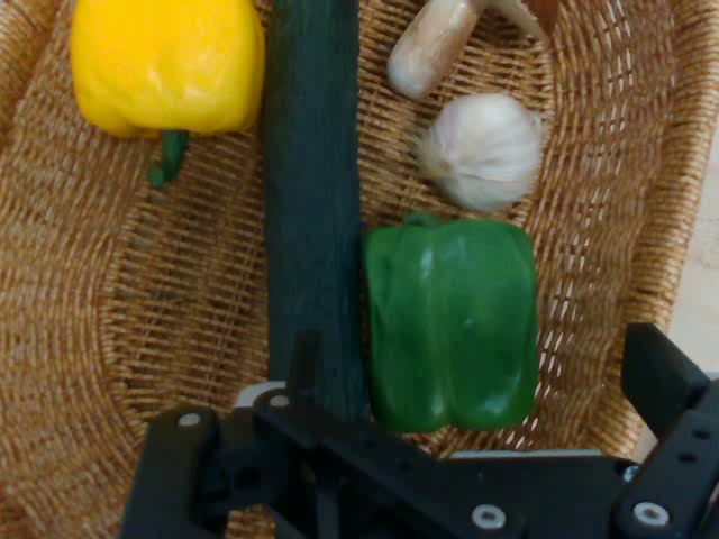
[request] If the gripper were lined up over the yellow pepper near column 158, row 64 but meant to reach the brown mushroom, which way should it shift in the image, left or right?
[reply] right
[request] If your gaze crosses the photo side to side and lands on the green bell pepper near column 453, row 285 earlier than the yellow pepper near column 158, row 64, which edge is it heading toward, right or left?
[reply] left
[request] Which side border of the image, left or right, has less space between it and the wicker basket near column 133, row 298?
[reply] left
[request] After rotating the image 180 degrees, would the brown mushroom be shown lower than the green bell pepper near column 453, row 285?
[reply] yes
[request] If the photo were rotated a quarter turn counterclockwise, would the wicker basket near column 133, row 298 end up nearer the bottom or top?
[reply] bottom
